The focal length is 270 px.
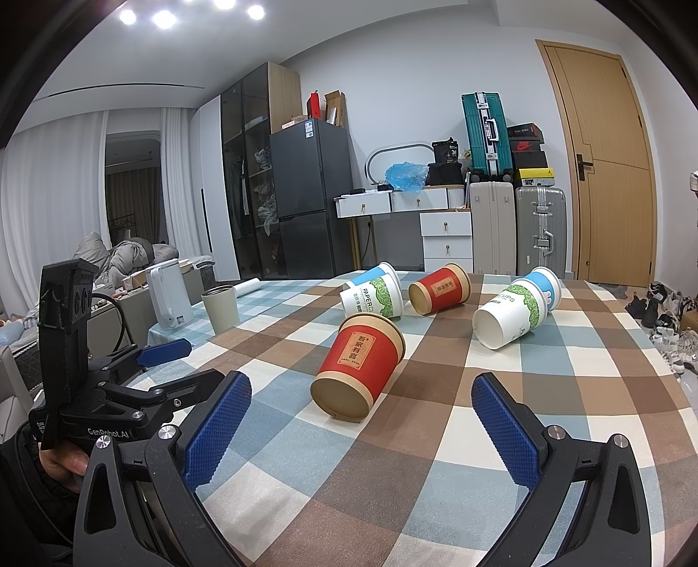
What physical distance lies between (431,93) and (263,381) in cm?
280.8

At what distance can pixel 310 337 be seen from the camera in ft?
1.31

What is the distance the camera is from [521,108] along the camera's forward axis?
164.2 cm

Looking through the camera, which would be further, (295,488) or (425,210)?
(425,210)

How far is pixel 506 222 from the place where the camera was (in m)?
1.52

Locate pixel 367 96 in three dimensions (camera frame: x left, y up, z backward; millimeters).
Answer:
(-61, 2234, -2280)

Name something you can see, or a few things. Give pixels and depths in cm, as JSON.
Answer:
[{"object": "white kettle", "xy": [168, 299], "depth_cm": 75.5}]

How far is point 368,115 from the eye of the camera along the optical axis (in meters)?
2.36

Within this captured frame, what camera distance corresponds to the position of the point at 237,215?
3.45 meters

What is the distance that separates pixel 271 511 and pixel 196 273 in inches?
54.84

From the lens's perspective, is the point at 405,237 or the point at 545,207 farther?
the point at 405,237

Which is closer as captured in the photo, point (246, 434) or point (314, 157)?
point (246, 434)

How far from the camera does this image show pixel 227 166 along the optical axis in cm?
318.4

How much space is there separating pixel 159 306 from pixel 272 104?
2.92 meters

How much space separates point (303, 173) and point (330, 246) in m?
0.79

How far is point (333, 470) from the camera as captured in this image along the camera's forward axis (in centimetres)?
17.5

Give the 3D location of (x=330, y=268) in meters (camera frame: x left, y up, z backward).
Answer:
(0.294, 0.321, -2.523)

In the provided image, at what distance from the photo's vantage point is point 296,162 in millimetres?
2345
